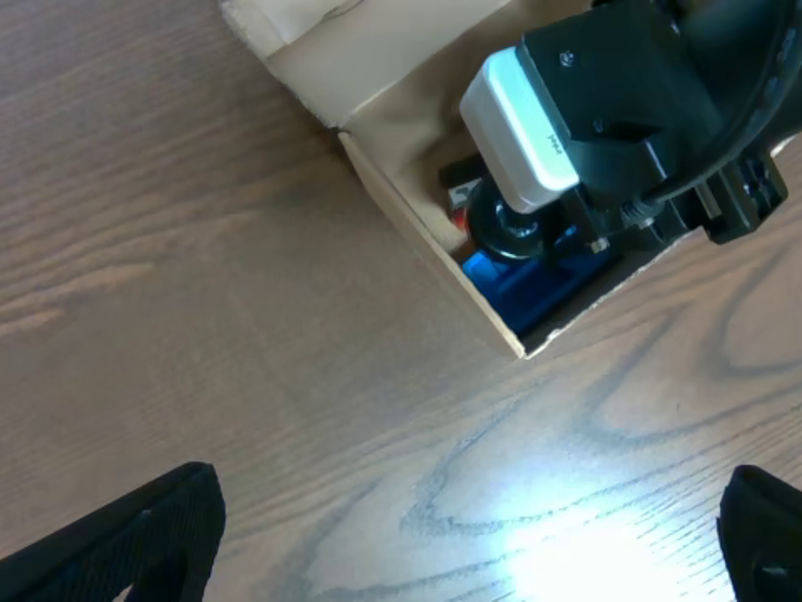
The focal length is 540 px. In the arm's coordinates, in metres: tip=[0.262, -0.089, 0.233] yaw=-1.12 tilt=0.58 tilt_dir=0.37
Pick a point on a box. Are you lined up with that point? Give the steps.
Box: pixel (375, 59)
Where the gripper would land: (443, 405)
Error right in the picture ≈ -0.037 m
Error up in the picture ≈ 0.169 m
Picture right, in the arm's axes = (cos(yaw), sin(yaw)) = (cos(-1.12), sin(-1.12)) = (0.436, -0.900)
Picture up, in the arm's axes = (-sin(yaw), cos(yaw)) = (0.900, 0.436)
Move = error right × picture right + error up × picture up = -0.037 × (0.436, -0.900) + 0.169 × (0.900, 0.436) = (0.136, 0.107) m
Target = tip + move = (0.262, -0.089) + (0.136, 0.107) = (0.398, 0.018) m
Length of the move = √(0.136² + 0.107²) = 0.173 m
Lined up (within 0.02 m)? 0.173 ≥ 0.02, so no
